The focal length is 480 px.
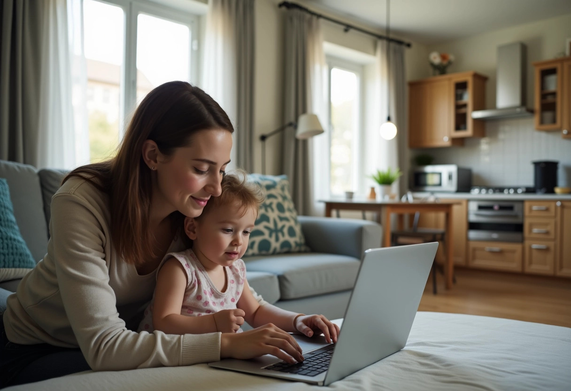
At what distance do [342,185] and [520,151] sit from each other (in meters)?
2.03

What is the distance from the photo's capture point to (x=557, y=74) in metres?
4.89

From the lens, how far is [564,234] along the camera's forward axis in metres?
4.57

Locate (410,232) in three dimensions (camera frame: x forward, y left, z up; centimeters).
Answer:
(421, -109, -33)

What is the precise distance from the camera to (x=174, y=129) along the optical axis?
1043 mm

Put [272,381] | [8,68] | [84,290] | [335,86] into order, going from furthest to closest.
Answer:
[335,86] > [8,68] > [84,290] > [272,381]

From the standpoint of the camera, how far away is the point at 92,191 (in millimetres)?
1009

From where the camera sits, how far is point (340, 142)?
18.0ft

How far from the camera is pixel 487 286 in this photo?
4539 millimetres

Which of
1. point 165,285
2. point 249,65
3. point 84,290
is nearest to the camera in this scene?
point 84,290

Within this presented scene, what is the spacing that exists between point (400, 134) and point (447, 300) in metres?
2.49

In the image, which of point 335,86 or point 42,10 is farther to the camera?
point 335,86

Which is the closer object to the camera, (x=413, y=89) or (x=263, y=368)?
(x=263, y=368)

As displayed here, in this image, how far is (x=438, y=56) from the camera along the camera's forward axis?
578cm

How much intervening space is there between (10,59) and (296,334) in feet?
8.51

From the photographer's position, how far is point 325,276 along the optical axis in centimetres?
268

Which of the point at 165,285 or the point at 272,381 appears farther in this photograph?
the point at 165,285

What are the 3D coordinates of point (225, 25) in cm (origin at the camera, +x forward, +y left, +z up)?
(391, 49, 137)

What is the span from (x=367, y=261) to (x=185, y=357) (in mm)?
370

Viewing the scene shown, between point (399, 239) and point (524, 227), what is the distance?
1450 millimetres

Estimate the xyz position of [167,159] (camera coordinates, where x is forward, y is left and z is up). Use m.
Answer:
(1.06, 0.26, 0.08)

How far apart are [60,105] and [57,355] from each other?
2.33 meters

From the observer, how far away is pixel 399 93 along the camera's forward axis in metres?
5.78
